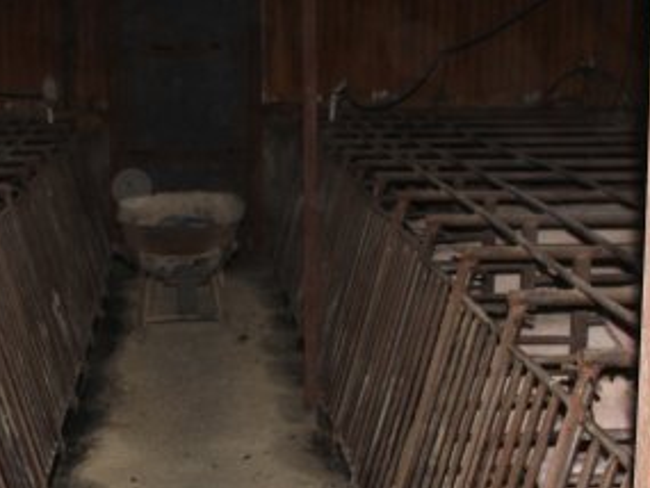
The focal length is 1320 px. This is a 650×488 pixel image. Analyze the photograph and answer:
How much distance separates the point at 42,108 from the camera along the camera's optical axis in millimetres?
13890

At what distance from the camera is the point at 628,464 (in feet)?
10.6

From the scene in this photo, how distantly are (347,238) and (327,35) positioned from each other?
6150 mm

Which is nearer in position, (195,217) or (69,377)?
(69,377)

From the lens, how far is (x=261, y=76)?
46.2ft

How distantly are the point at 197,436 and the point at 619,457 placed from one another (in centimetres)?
492

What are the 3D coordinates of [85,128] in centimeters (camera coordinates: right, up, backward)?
(-248, 119, -1369)

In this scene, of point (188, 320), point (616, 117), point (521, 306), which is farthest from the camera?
point (616, 117)

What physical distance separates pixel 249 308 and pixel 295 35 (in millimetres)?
3697

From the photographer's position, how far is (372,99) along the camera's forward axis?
14473 mm

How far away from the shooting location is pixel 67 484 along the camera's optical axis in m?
7.11

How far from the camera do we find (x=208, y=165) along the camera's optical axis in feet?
46.9

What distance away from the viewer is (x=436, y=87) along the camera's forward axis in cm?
1458

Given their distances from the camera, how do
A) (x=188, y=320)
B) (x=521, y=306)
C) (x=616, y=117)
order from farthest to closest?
(x=616, y=117), (x=188, y=320), (x=521, y=306)

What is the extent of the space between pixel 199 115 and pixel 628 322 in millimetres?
10493

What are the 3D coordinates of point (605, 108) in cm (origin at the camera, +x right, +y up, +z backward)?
(301, 145, -1453)

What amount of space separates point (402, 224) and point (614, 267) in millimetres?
1196

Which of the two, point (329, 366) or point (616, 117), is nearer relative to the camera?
point (329, 366)

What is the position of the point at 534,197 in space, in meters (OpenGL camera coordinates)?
(1.14, 0.25, -7.32)

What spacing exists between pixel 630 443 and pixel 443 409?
1610 mm

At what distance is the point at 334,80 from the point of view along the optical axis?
14.4 metres

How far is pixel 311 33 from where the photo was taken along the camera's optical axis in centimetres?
802
